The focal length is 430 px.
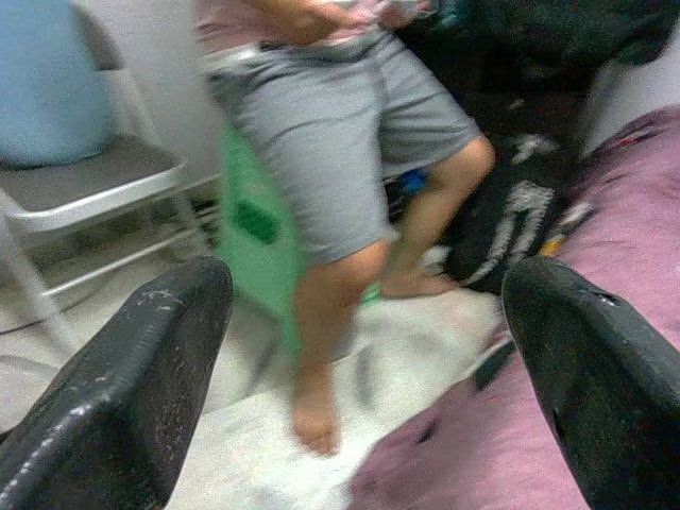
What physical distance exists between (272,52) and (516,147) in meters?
0.758

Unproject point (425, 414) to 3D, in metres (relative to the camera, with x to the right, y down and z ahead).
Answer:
(0.161, 0.305, 0.837)

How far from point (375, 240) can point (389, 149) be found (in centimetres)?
30.4

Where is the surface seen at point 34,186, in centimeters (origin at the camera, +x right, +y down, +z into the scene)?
(-63.9, -14.8, 89.5)

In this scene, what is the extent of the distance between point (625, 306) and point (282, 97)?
27.34 inches

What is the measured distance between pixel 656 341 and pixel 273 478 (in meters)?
0.894

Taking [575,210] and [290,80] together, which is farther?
[575,210]

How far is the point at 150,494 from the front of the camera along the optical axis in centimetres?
6.6

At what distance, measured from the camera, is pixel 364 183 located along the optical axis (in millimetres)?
711

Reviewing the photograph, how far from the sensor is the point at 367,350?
1.088 m

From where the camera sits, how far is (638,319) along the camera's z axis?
7.0 cm

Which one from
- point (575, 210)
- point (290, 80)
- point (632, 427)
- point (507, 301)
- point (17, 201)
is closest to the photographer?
point (632, 427)

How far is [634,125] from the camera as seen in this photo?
1237mm

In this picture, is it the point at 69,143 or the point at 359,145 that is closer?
the point at 359,145

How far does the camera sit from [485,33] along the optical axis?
3.566 ft

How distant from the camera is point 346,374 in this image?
1030 mm

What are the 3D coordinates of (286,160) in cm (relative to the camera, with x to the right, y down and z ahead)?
(-8.9, -15.2, 68.5)

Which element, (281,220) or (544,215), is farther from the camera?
(544,215)

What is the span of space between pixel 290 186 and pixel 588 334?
64.3 centimetres

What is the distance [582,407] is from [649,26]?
3.846 ft

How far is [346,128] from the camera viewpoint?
71.9 cm

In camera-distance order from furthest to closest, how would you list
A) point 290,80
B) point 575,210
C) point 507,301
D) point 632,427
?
1. point 575,210
2. point 290,80
3. point 507,301
4. point 632,427

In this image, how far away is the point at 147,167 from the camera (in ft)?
3.249
